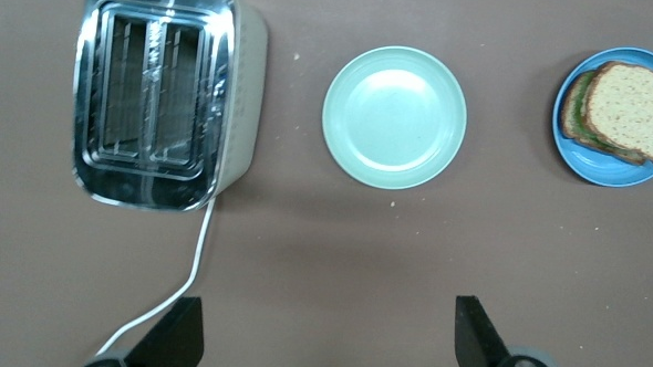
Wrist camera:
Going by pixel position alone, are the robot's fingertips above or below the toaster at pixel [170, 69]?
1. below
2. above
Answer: 1
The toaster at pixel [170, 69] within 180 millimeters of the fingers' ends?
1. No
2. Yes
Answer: 1
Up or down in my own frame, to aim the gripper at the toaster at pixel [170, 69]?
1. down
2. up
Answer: 2
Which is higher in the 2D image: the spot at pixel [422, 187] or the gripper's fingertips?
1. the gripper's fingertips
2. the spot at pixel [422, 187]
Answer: 2
